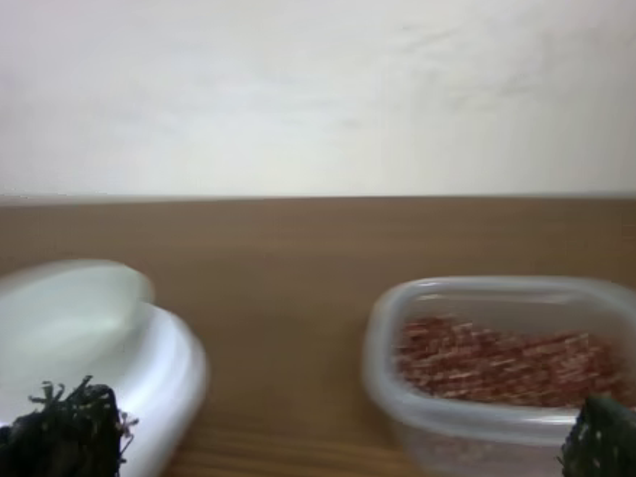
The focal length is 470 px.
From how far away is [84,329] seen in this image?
35.2 cm

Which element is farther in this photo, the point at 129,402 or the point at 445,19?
the point at 445,19

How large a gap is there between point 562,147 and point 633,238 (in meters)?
0.143

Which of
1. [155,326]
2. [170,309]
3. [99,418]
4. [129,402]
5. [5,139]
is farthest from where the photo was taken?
[5,139]

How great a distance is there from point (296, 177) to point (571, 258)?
35.4 centimetres

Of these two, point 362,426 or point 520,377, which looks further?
point 362,426

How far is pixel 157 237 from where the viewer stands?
58.1 centimetres

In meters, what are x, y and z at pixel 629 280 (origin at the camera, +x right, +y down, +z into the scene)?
(0.284, 0.038, 0.406)

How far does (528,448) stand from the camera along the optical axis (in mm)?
225

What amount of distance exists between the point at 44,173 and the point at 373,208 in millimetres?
487

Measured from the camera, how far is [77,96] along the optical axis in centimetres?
64.6

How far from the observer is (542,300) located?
0.956ft

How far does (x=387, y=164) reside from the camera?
0.606 meters

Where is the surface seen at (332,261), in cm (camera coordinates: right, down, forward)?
(1.6, 2.4, 49.1)

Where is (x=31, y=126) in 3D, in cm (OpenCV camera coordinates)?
(-39.7, -15.5, 68.1)

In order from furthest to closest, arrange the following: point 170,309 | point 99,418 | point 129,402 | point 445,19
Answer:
point 445,19, point 170,309, point 129,402, point 99,418

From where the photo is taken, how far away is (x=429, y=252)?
486 mm

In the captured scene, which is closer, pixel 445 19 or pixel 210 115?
pixel 445 19

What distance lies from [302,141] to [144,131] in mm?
217

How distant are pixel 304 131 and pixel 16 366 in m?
0.403

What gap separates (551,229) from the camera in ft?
1.654

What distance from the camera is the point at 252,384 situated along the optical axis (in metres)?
0.346

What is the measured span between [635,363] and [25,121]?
0.759 metres
